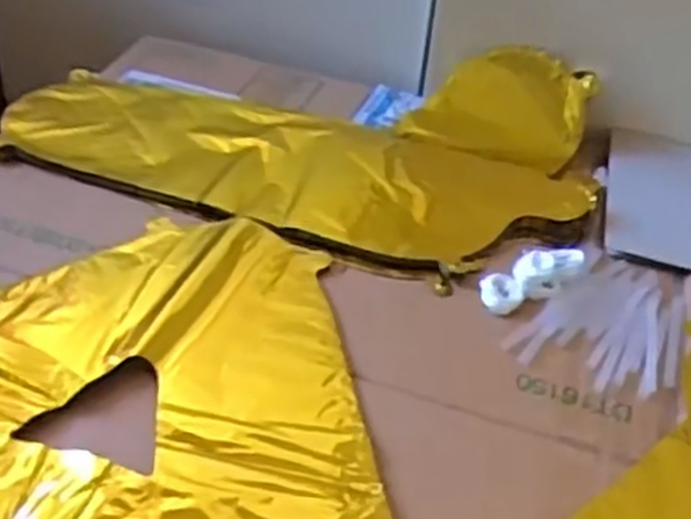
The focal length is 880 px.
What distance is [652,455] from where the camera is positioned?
1.484 ft

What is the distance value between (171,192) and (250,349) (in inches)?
6.14

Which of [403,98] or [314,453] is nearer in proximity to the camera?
[314,453]

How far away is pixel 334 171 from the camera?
623 mm

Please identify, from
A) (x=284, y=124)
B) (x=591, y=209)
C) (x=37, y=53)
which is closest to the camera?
(x=591, y=209)

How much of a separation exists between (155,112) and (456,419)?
1.155ft

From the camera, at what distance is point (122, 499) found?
15.66 inches

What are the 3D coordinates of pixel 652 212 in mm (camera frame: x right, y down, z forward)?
(230, -35, 658)

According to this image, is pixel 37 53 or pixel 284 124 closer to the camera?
pixel 284 124

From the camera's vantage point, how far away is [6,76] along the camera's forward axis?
984 mm

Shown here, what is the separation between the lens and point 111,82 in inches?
28.17

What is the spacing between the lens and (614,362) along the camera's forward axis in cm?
50.6

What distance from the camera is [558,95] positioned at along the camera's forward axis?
2.242 ft

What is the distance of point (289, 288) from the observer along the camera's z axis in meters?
0.528

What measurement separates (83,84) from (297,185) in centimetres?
21.8

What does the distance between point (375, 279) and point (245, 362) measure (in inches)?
4.30

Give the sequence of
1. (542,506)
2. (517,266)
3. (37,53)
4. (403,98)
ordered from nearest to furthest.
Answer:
1. (542,506)
2. (517,266)
3. (403,98)
4. (37,53)

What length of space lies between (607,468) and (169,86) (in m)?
0.463

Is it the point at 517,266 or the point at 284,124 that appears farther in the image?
the point at 284,124

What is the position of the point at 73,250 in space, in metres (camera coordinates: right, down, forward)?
(-0.169, -0.005, 0.552)

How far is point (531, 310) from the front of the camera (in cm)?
53.0

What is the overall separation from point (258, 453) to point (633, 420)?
0.202m

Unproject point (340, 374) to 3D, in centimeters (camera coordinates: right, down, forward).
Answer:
(-0.3, 6.2, 47.7)
